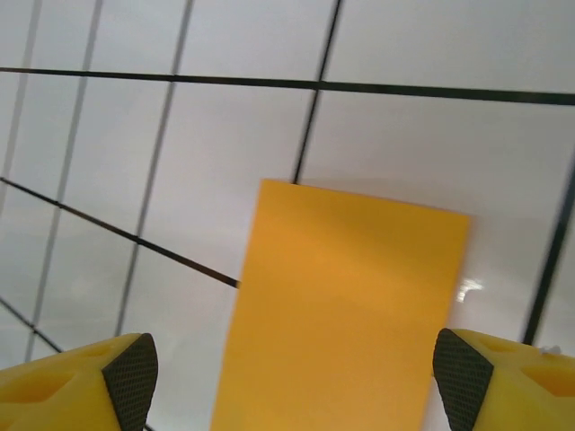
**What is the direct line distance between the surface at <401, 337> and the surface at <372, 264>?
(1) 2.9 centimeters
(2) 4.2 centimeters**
1

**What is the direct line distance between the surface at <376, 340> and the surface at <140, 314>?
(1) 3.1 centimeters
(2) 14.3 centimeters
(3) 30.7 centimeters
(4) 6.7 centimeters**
2

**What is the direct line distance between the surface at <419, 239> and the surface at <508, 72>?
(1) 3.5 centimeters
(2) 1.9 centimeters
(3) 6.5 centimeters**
3

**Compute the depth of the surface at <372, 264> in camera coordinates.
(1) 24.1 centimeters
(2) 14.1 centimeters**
2

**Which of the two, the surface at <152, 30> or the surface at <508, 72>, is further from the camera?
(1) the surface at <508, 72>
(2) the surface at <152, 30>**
2

